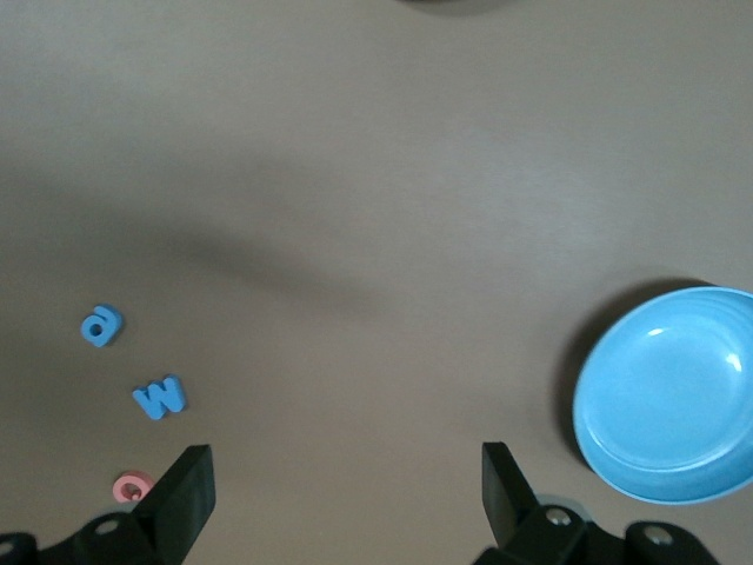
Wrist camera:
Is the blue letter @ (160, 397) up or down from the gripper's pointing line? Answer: Down
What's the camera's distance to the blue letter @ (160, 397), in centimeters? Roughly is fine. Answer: 39 cm
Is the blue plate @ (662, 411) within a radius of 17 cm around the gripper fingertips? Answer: No
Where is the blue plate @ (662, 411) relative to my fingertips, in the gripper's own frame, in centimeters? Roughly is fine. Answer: 27 cm to the right; 8 cm down; 23 cm forward
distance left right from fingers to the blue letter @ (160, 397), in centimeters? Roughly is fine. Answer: 17 cm to the left
